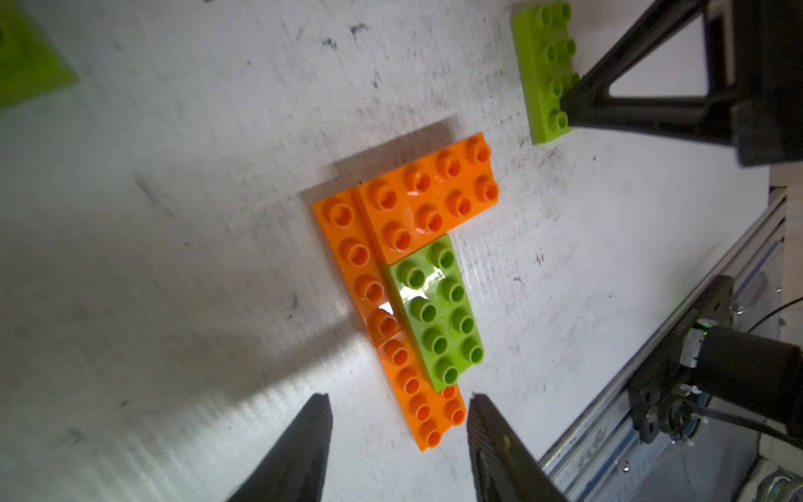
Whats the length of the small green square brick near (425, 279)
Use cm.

6.0 centimeters

